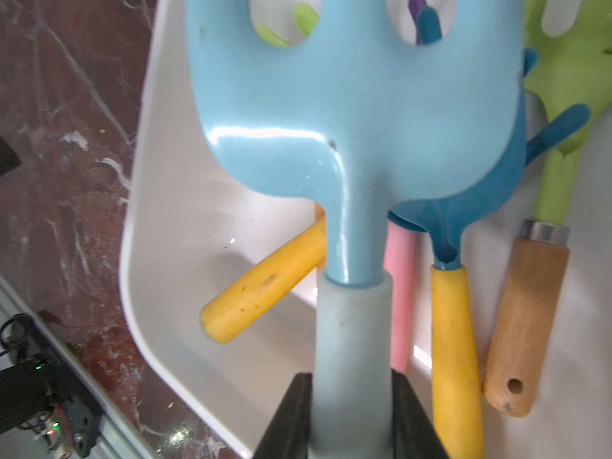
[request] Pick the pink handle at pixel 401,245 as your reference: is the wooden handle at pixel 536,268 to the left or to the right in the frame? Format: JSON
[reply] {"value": "right"}
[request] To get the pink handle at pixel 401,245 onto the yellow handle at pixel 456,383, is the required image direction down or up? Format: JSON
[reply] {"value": "down"}
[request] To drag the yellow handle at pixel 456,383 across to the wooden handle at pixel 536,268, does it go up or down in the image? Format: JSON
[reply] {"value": "up"}
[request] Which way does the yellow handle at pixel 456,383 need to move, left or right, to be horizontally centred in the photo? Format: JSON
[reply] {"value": "left"}
